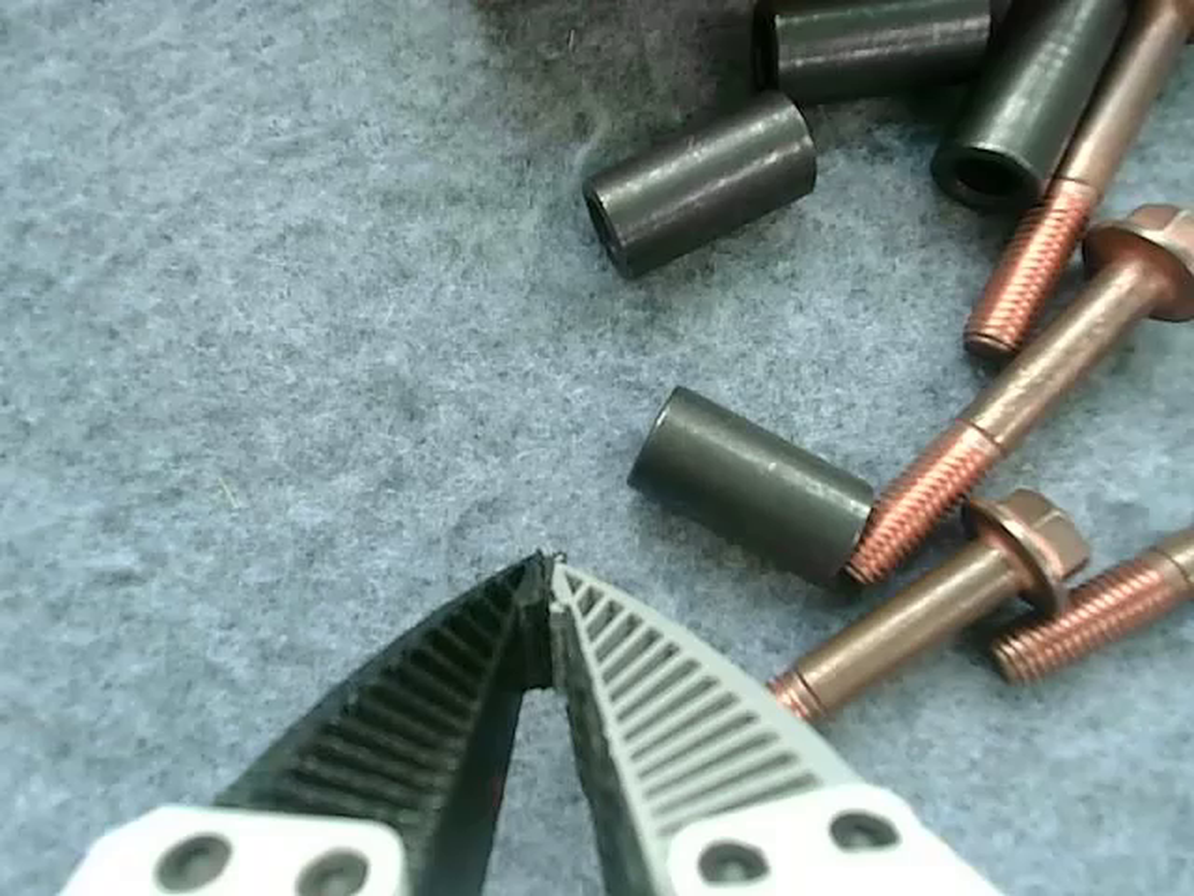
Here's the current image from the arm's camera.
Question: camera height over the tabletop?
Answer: Roughly 13.9 cm

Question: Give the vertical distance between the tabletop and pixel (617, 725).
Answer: Roughly 4.6 cm

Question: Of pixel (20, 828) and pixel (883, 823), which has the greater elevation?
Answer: Pixel (883, 823)

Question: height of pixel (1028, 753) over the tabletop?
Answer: Roughly 0.0 cm

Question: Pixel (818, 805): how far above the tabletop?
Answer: Roughly 5.8 cm

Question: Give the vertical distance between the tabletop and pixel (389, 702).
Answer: Roughly 4.3 cm

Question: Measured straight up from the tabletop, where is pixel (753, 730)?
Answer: Roughly 4.7 cm

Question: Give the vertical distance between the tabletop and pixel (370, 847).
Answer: Roughly 6.6 cm

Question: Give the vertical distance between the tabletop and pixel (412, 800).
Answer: Roughly 5.5 cm

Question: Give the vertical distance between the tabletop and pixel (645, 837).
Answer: Roughly 6.0 cm

